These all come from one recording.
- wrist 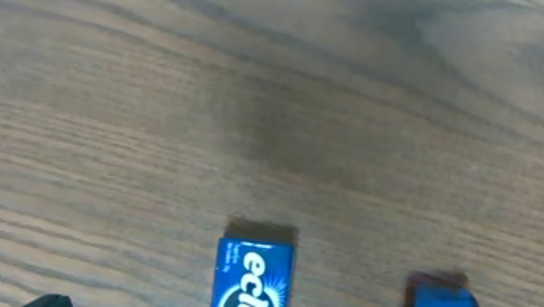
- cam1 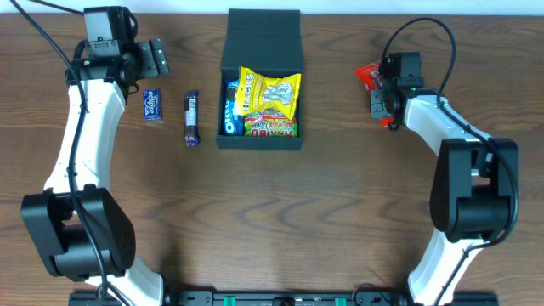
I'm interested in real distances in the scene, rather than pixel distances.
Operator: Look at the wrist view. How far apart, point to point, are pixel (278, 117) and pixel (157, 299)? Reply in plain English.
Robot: approx 0.121 m
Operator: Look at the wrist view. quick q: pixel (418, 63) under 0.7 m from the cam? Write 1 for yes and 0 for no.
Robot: 1
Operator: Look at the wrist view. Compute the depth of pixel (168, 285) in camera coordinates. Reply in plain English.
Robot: Depth: 0.278 m.
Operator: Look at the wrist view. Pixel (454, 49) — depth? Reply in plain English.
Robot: Close to 0.308 m.
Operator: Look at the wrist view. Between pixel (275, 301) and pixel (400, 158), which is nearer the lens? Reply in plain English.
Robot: Pixel (275, 301) is closer.
